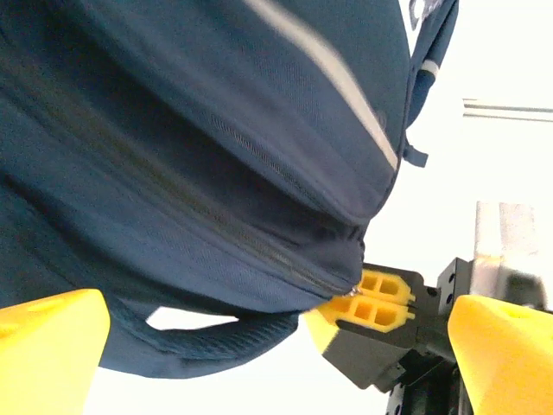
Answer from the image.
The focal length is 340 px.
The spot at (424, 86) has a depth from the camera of 34.6 cm.
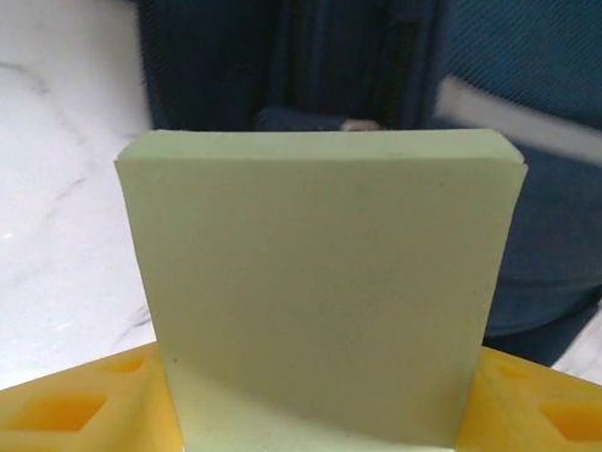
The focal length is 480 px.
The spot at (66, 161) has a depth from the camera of 16.4 cm.
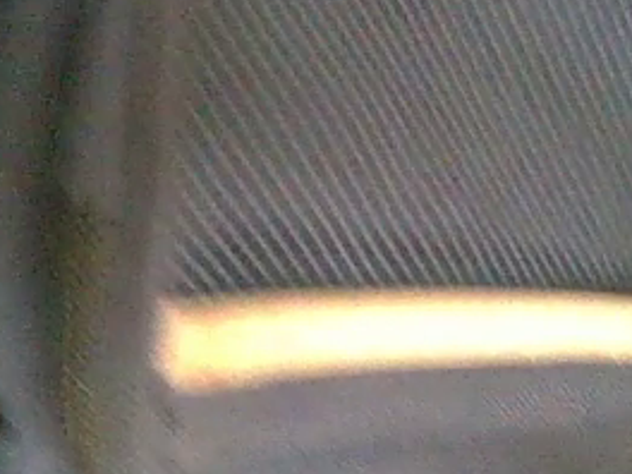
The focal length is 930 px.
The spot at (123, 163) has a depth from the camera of 11.2 cm.
